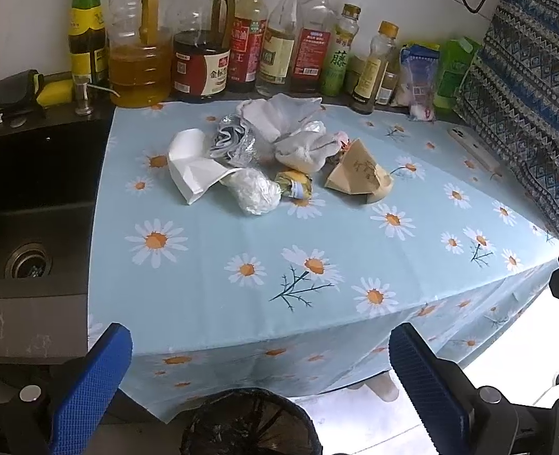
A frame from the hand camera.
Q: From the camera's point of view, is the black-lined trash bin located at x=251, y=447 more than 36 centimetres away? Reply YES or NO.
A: YES.
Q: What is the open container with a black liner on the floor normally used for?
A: It is normally used for collecting trash.
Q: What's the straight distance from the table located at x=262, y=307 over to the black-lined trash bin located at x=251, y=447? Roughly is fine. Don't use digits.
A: Fifty centimetres.
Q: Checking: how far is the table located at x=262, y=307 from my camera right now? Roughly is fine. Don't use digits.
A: Thirty centimetres.
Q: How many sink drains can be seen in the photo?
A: There is one sink drain.
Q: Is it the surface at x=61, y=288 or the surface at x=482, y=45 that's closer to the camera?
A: The surface at x=61, y=288.
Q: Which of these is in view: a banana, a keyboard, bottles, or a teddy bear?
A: Bottles
